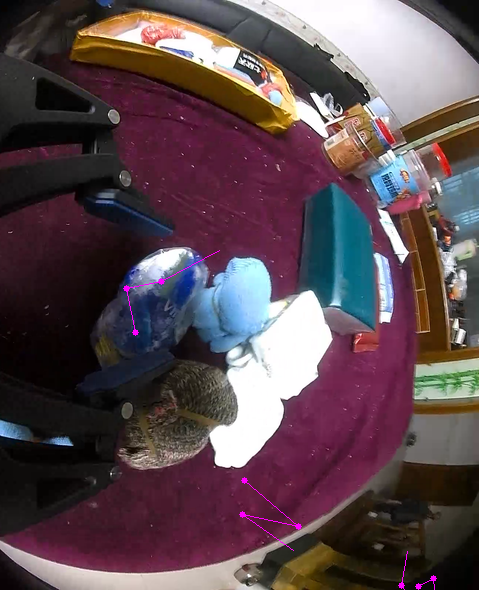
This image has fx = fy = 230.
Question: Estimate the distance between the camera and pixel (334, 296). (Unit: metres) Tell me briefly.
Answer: 0.171 m.

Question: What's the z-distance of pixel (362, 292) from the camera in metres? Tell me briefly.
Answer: 0.190 m.

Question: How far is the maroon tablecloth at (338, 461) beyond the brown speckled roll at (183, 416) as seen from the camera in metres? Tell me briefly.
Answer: Estimated 0.123 m.

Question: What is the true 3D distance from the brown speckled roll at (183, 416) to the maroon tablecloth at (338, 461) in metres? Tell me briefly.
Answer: I'd say 0.265 m.

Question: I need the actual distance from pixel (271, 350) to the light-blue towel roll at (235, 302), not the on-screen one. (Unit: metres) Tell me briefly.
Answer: They're about 0.034 m apart.

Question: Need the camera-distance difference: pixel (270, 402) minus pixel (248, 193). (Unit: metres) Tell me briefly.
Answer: Around -0.080 m, I think.

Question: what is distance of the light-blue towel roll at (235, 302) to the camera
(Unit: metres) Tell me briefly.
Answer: Roughly 0.120 m.

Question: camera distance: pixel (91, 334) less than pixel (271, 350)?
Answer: yes

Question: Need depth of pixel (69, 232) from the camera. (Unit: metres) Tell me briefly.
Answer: Roughly 0.117 m.

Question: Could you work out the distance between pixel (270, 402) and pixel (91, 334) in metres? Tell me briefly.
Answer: Somewhere around 0.108 m.

